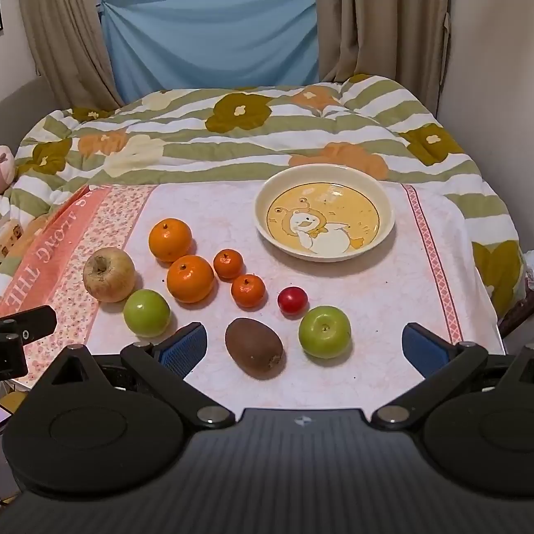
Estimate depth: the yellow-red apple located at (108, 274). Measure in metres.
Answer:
0.317 m
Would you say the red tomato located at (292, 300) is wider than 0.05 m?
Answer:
no
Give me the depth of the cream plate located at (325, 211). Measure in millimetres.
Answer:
450 mm
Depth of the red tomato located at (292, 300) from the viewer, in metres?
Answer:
0.332 m
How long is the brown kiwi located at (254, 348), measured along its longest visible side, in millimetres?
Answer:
72 mm
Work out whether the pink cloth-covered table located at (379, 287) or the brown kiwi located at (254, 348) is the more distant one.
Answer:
the pink cloth-covered table
